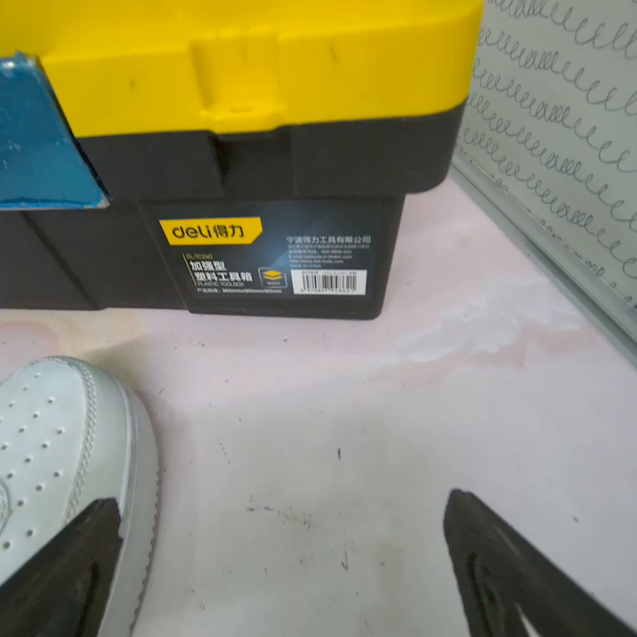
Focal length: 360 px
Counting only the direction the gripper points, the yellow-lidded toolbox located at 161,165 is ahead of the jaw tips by 9.3 centimetres.
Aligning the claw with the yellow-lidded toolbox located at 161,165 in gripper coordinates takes 5.0 centimetres left and 7.2 centimetres up.
